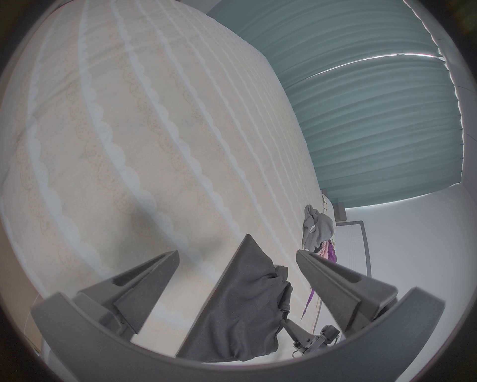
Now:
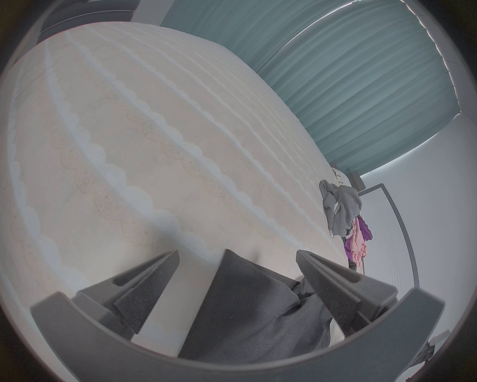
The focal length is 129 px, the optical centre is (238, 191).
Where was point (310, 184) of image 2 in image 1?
[298, 206]
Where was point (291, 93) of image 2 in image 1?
[308, 117]
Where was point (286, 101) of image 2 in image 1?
[301, 123]
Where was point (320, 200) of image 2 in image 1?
[302, 219]
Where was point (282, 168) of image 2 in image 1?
[282, 192]
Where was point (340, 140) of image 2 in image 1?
[338, 172]
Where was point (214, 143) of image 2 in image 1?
[251, 170]
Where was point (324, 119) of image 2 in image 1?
[329, 149]
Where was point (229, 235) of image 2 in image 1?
[249, 226]
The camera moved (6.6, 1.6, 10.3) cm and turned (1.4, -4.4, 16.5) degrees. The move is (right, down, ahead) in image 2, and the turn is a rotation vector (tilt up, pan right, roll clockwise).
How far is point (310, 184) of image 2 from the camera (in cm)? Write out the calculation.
Same point in image 1: (298, 206)
Lens distortion: too large to triangulate
Estimated depth ≈ 36.7 cm
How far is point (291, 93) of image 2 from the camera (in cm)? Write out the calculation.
Same point in image 1: (308, 117)
Lens distortion: too large to triangulate
Estimated depth ≈ 106.1 cm
